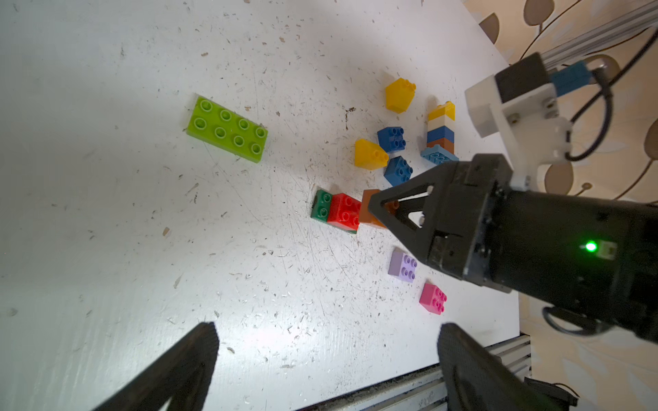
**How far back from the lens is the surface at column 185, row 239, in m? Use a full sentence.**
In camera coordinates, the surface at column 185, row 239 has a depth of 0.189 m.

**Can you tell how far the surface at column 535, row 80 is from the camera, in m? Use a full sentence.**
The estimated depth of the surface at column 535, row 80 from the camera is 0.143 m.

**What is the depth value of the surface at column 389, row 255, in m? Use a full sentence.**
The surface at column 389, row 255 has a depth from the camera of 0.325 m.

